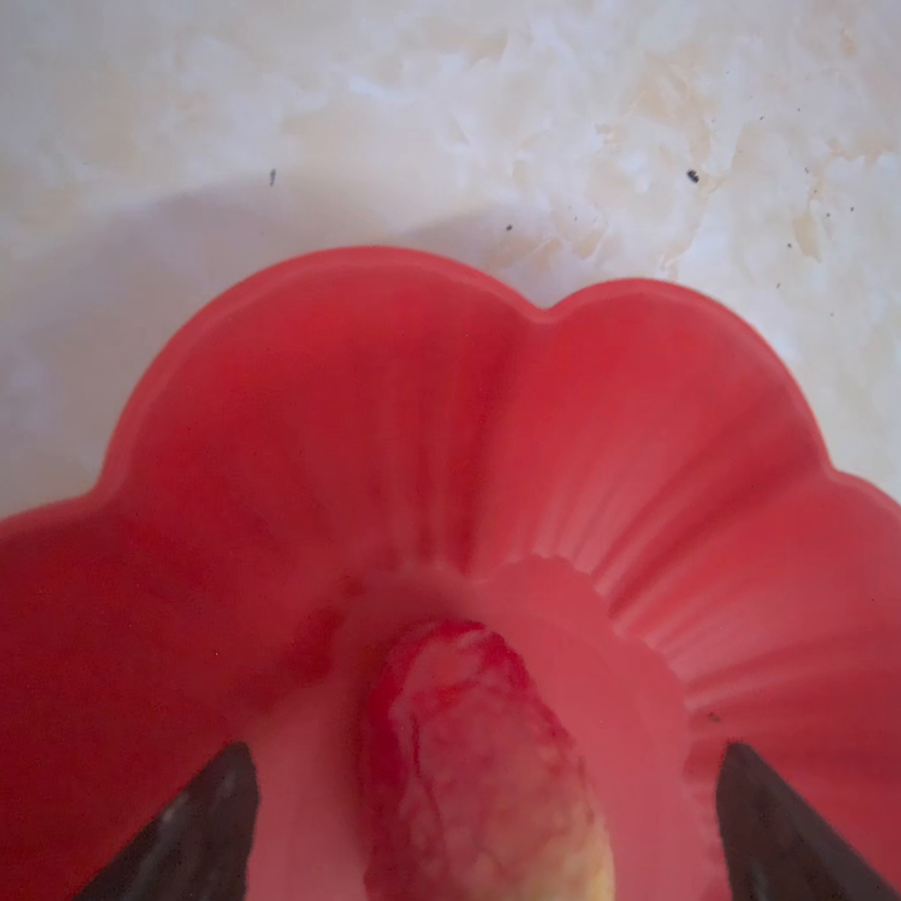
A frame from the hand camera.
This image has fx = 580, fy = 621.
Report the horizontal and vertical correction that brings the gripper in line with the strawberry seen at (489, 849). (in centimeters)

0.1 centimeters right and 1.8 centimeters down

